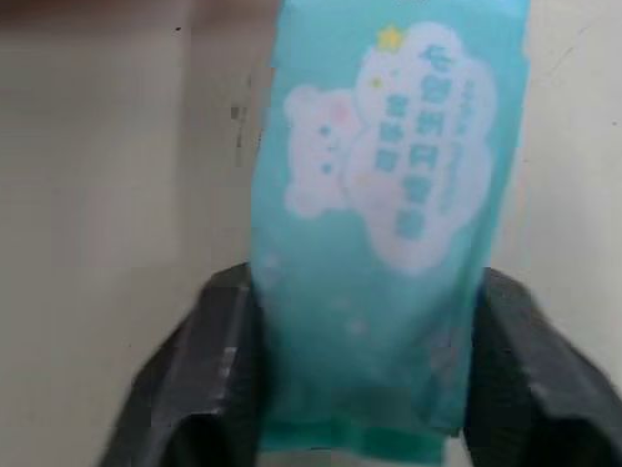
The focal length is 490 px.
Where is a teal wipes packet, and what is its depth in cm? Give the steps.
Pixel: (391, 185)
Endpoints: (253, 177), (497, 214)
Size in pixels = sqrt((497 - 253)**2 + (214 - 177)**2) = 247 px
Actual size ~ 3.8 cm
Depth = focal length * actual size / size in pixels = 490 * 3.8 / 247 = 7.5 cm
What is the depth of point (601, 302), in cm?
10.1
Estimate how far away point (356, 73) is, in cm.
7.6
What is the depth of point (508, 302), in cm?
6.9
